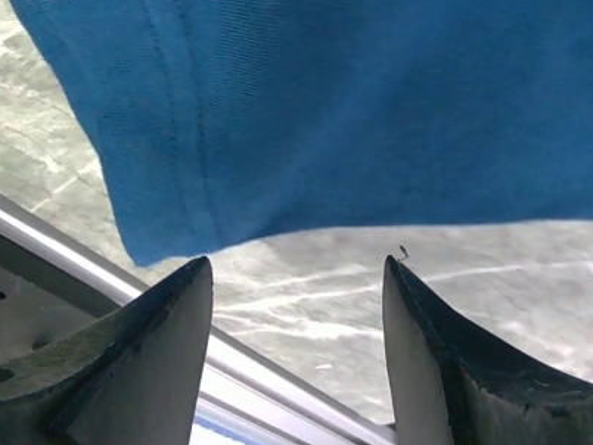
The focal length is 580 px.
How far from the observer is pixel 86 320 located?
0.655 ft

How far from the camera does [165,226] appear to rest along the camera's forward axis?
0.153 m

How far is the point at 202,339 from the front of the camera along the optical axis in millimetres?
139

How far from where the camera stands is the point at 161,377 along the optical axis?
10.4 centimetres

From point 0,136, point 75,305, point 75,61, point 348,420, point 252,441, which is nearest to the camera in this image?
point 75,61

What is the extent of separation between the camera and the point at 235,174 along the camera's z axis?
0.464 feet

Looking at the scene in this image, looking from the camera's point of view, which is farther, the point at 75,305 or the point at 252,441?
the point at 252,441

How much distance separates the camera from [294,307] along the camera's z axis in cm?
20.8

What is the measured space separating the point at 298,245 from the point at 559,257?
0.266 ft

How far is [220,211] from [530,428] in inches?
4.46

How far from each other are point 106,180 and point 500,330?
15.3 cm

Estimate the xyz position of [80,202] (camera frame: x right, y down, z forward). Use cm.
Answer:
(-6.0, -0.6, 16.4)

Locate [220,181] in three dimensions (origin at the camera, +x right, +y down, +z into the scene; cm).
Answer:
(-1.9, -1.0, 14.3)

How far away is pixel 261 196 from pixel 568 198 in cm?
8.2

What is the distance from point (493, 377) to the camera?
74mm

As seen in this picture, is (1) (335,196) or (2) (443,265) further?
(2) (443,265)

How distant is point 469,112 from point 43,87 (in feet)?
0.316

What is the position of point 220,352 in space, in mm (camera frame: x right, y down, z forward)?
(-31, 53, 241)

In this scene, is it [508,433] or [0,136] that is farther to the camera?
[0,136]

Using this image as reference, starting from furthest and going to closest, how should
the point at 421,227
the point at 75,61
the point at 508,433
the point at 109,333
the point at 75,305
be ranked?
the point at 75,305 → the point at 421,227 → the point at 75,61 → the point at 109,333 → the point at 508,433

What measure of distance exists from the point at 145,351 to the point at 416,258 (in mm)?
107

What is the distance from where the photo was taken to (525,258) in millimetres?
179

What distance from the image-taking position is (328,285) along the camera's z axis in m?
0.195
